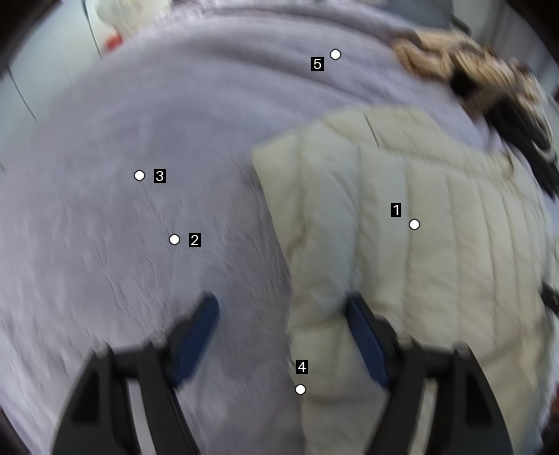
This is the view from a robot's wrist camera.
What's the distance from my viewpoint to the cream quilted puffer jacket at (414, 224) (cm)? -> About 11.6 cm
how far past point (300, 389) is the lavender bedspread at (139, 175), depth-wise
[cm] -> About 6.9 cm
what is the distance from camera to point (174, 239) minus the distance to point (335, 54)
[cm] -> About -15.3 cm
